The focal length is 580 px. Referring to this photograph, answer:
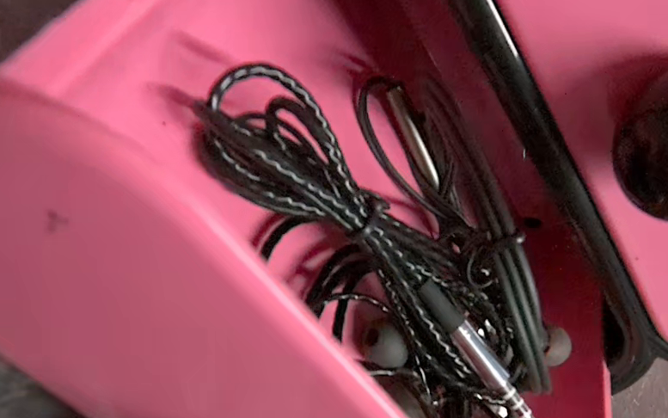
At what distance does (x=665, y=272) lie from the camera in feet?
0.519

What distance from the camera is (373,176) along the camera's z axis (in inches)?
6.80

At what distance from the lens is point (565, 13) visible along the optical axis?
0.419 feet

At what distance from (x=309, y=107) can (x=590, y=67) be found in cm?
6.4

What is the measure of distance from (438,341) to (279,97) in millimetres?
66

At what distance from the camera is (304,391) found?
0.230 ft

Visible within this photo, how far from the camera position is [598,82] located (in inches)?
5.28

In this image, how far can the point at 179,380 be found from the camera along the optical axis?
77mm

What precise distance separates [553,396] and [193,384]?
148 millimetres

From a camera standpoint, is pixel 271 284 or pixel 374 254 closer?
pixel 271 284

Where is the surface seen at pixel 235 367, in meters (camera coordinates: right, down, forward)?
(-0.012, 0.019, 0.071)

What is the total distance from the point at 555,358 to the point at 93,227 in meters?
0.170

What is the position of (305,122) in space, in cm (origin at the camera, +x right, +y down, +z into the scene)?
(-0.6, -1.8, 14.1)

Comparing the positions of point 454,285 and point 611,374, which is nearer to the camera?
point 454,285

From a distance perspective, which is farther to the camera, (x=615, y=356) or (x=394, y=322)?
(x=615, y=356)

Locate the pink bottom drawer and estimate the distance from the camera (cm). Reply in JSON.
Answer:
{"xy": [128, 304], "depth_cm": 6.9}

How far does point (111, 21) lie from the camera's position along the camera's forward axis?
0.075 metres

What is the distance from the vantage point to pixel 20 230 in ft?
0.215
